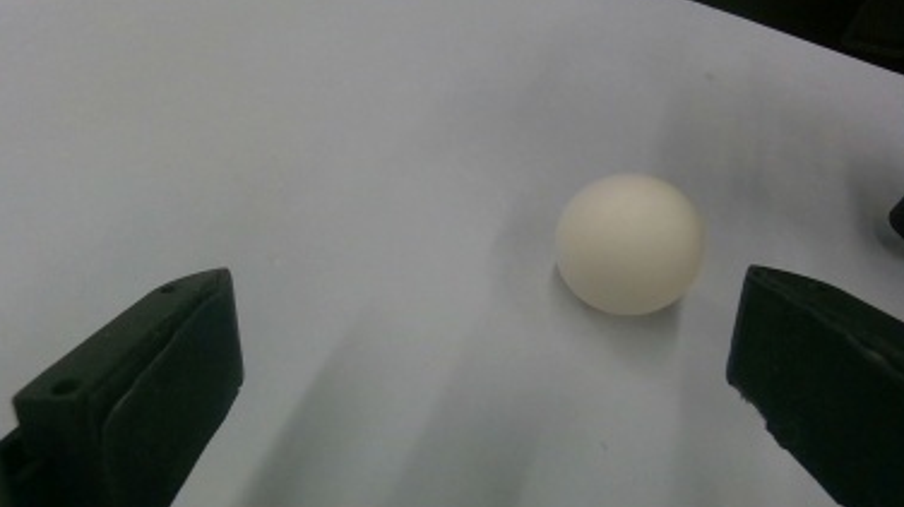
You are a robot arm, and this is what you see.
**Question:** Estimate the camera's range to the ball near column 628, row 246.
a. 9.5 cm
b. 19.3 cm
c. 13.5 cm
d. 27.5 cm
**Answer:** c

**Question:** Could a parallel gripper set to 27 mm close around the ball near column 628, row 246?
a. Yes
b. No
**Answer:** b

